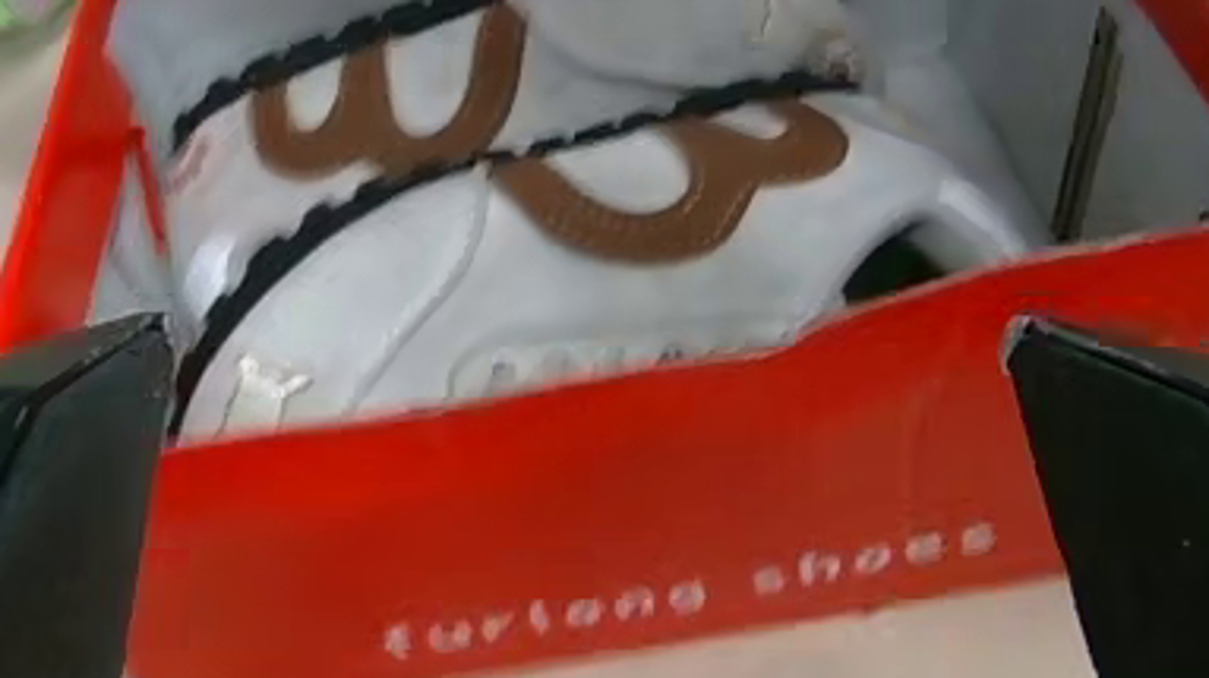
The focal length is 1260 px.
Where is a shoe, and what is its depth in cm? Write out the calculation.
Pixel: (686, 234)
Endpoints: (204, 339), (968, 182)
Size in the image = sqrt((968 - 204)^2 + (339 - 182)^2) = 780 px
Physical size: about 12.9 cm
Depth = focal length * physical size / size in the image = 1260 * 12.9 / 780 = 20.8 cm
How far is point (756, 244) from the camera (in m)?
0.195
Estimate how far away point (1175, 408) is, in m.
0.080
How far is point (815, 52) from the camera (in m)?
0.230
